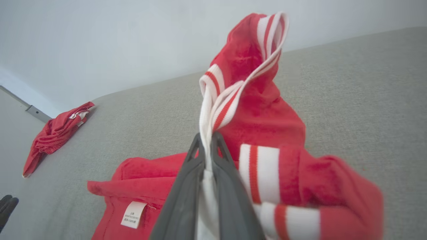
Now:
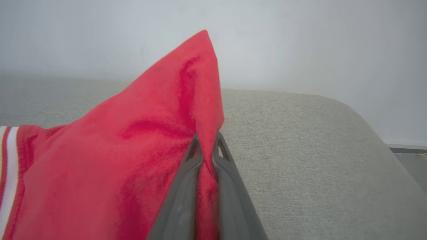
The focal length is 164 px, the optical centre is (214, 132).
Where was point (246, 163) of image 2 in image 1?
[325, 94]
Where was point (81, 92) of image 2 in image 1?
[190, 79]
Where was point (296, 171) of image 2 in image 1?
[371, 93]
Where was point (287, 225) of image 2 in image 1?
[365, 124]
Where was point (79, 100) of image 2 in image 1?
[191, 83]
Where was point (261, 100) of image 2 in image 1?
[331, 50]
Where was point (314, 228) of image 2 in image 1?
[389, 123]
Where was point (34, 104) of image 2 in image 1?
[166, 91]
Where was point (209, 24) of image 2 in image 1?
out of view
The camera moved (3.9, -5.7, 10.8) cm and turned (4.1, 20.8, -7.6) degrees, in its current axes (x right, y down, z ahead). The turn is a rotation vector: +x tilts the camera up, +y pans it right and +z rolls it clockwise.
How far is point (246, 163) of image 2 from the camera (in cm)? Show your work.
In image 1: (325, 94)
Lens distortion: small
Without the rotation = (325, 94) rotated by (-4.1, -20.8, 7.6) degrees = (255, 120)
Shift in y = 120 - 163 = -43 px
Pixels from centre = 120 - 132 = -12 px
Depth = (focal length * move down - pixels from centre * move ahead) / shift = (164 * (-5.7) - (-12) * 10.8) / (-43) = (-934.8 - (-129.6)) / (-43) = -805.2 / (-43) = 18.7 cm
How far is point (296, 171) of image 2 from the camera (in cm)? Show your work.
In image 1: (371, 93)
Lens distortion: too large to triangulate
Estimated depth ~ 18.2 cm
